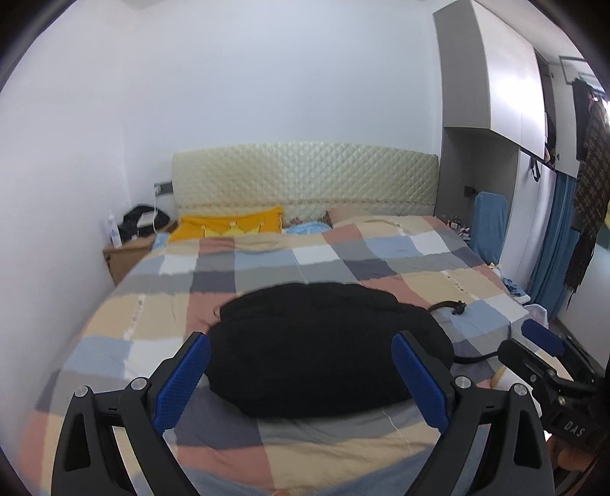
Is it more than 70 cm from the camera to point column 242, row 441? nope
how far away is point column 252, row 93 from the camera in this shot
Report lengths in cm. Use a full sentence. Measured from the camera, point column 252, row 93 is 114.8 cm away.
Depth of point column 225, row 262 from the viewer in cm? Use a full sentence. From where the picture was taken, point column 225, row 262 is about 97.8 cm away.
